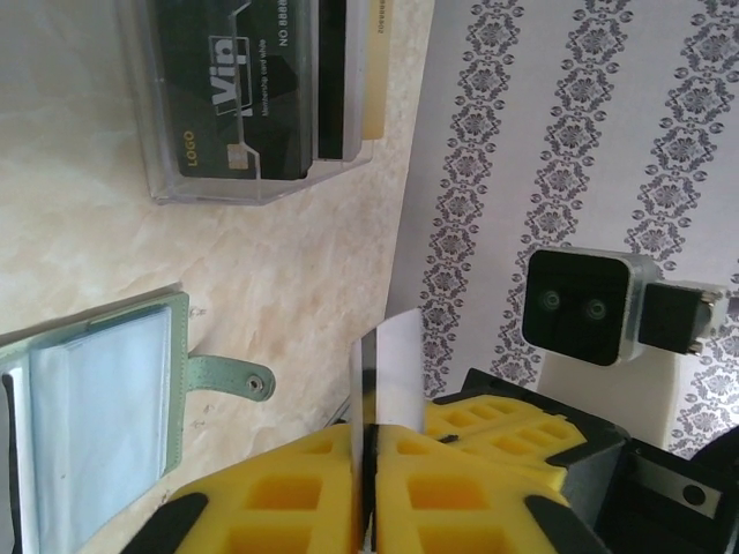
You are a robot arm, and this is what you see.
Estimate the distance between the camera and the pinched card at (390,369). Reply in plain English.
The distance from the camera to the pinched card at (390,369) is 9.2 cm.
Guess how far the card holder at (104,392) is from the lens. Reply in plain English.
The camera is separated from the card holder at (104,392) by 19.0 cm.
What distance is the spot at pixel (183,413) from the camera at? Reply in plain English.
Looking through the camera, the spot at pixel (183,413) is about 24.9 cm away.
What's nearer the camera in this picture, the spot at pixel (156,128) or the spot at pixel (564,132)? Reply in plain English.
In the depth comparison of the spot at pixel (156,128) and the spot at pixel (564,132), the closer one is the spot at pixel (156,128).
